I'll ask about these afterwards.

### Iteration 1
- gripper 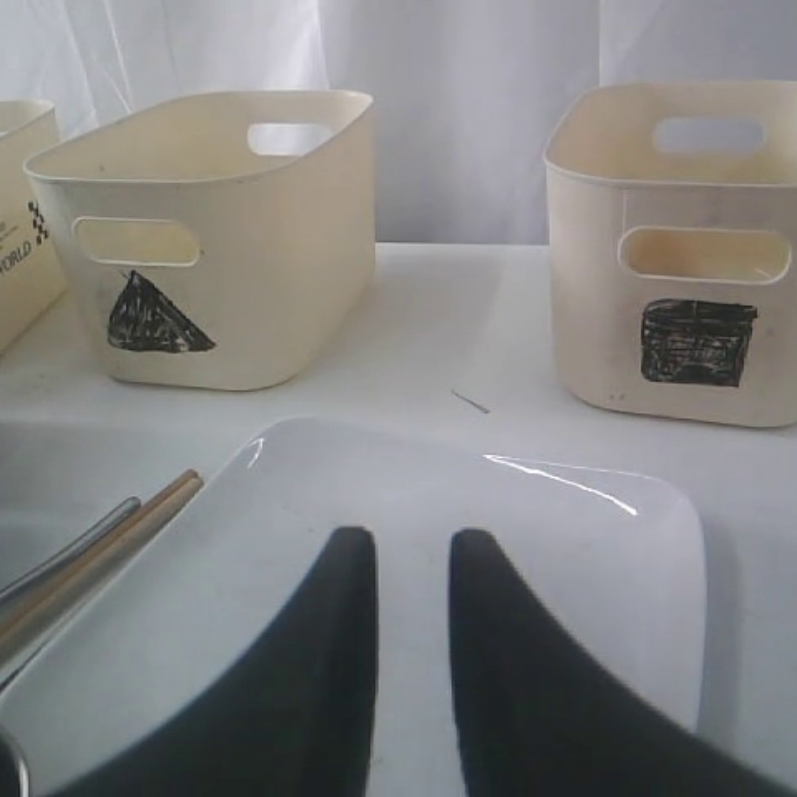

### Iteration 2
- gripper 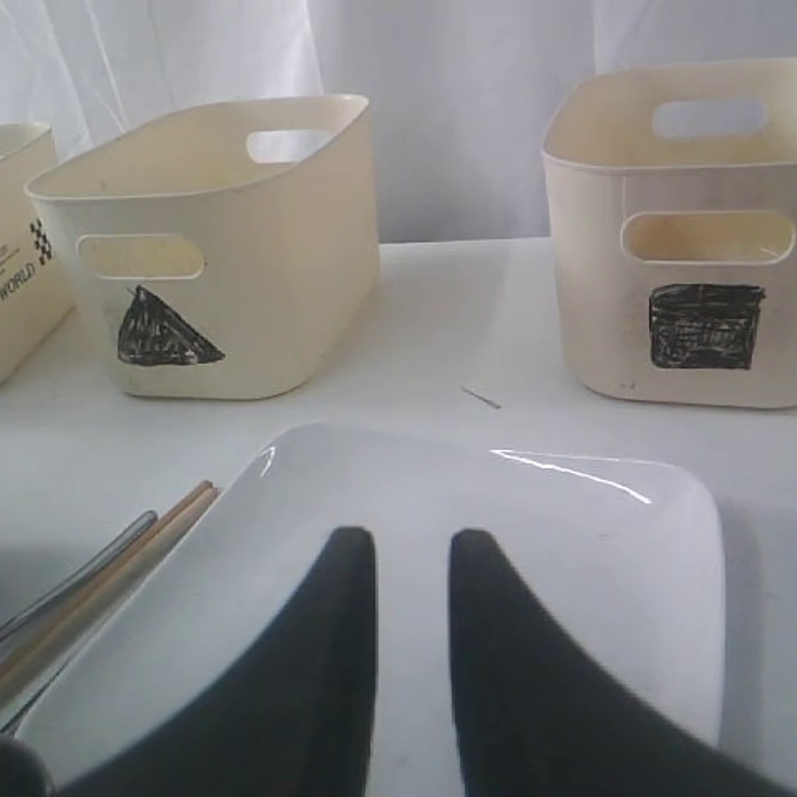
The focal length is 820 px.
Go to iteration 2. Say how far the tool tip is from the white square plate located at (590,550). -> around 11.5in
